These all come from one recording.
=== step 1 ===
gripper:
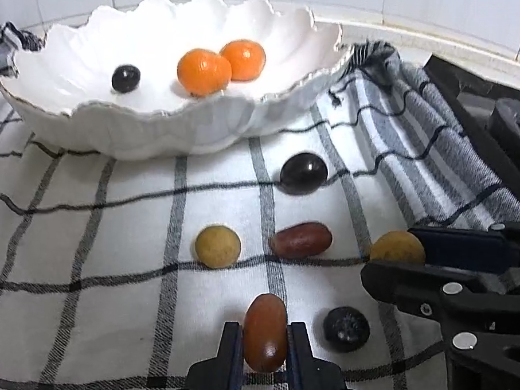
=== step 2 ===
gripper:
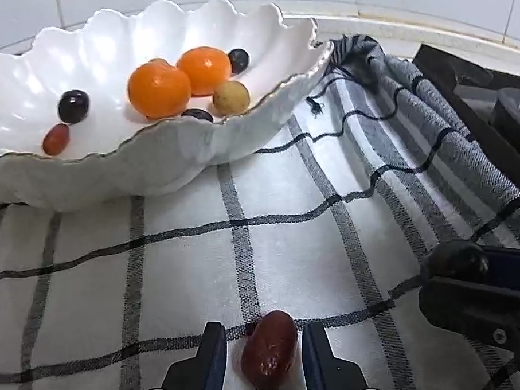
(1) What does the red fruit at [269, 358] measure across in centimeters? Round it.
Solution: 2cm
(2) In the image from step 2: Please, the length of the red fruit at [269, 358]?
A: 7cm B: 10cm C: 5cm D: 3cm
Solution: D
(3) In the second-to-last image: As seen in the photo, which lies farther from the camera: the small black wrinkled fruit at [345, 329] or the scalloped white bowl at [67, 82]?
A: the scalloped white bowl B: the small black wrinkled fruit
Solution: A
